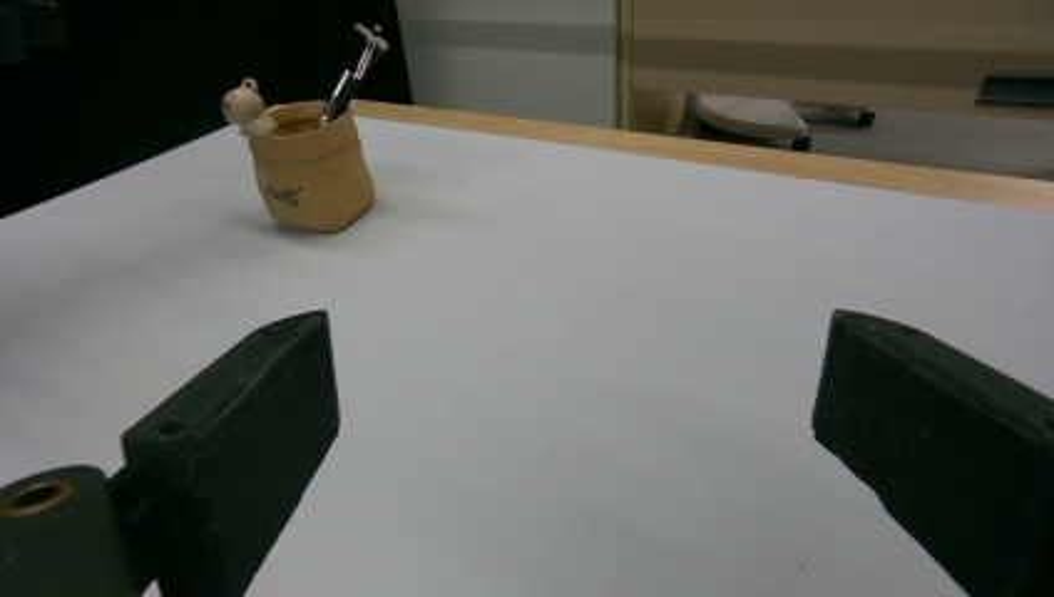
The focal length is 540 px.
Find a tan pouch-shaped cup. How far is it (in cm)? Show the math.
Pixel: (311, 175)
Edge pixels: (257, 183), (362, 152)
Apparent size = √((362 − 257)² + (183 − 152)²) = 109 px
Real size ≈ 7.9 cm
Distance = focal length × real size ÷ apparent size = 540 × 7.9 ÷ 109 = 39.1 cm
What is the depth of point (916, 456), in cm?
7.6
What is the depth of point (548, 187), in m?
0.43
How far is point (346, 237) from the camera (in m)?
0.40
